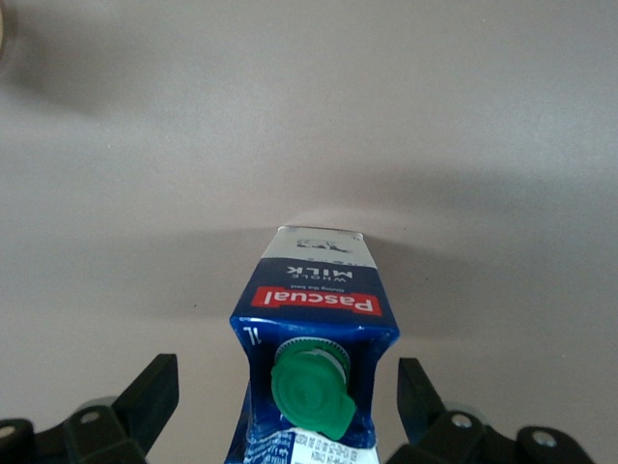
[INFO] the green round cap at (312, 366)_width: 3 centimeters
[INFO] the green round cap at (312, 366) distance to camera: 13 centimeters
